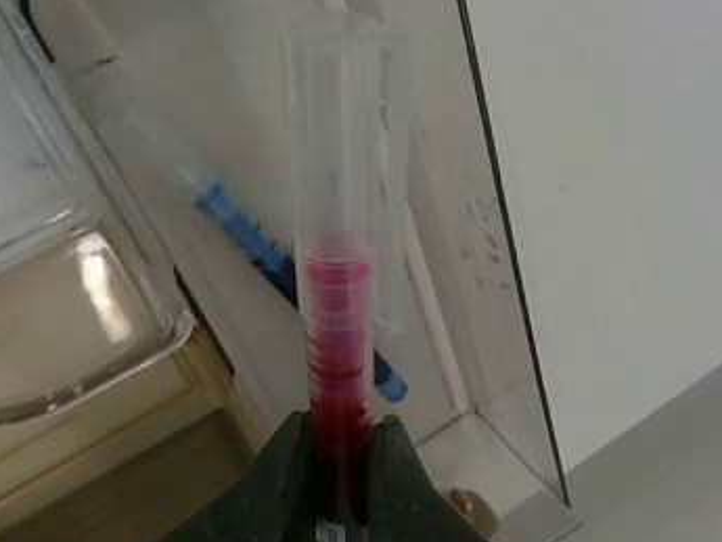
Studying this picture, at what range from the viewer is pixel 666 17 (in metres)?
0.27

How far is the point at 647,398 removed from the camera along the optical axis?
14.87 inches

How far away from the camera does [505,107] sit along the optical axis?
0.26 metres

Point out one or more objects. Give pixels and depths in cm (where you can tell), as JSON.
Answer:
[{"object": "thin red pen", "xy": [340, 279], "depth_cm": 11.3}, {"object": "clear blue-tipped tube", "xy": [287, 279]}]

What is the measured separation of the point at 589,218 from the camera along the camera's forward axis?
302 millimetres

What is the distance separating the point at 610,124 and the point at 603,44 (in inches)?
1.16

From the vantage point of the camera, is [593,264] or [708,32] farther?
[593,264]

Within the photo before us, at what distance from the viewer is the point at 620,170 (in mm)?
297

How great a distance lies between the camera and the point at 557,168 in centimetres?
28.3

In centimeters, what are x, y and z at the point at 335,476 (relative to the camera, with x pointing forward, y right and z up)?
(12.7, -0.4, -3.2)

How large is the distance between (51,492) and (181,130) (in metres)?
0.12

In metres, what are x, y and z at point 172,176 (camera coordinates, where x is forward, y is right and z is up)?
(0.219, -0.049, 0.024)

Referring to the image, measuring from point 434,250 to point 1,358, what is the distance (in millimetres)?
135

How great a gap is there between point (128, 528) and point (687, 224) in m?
0.24

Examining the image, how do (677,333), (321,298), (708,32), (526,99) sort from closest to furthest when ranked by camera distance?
(321,298) → (526,99) → (708,32) → (677,333)

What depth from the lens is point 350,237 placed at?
11.2 centimetres

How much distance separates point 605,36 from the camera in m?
0.27

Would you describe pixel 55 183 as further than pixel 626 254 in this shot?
No
